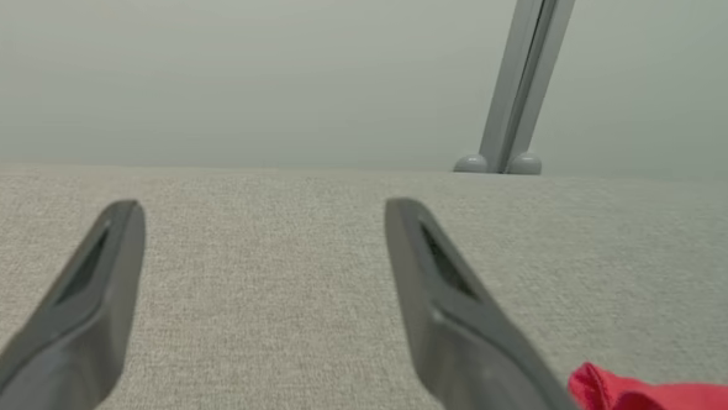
In this picture, how far from the camera is the spot at pixel x=243, y=56, in cm?
about 65.7 centimetres

How far off is the spot at pixel x=481, y=30 from whoever took this picture, in cm?
about 69.6 centimetres

How far does the spot at pixel x=573, y=75 lie from the point of view of this shot, in cm?
about 75.3 centimetres

Tell me the distance between the camera and the spot at pixel x=94, y=48. I need it in cm.
about 62.1 centimetres

What's the z-distance of the spot at pixel x=485, y=17 from the camera, in cm?
about 68.9 centimetres

Is the camera more than 100 centimetres away from the spot at pixel x=326, y=124?
no

Work out how far the spot at pixel x=695, y=79 is from the camera's viewpoint. I need it in cm.
about 77.8 centimetres

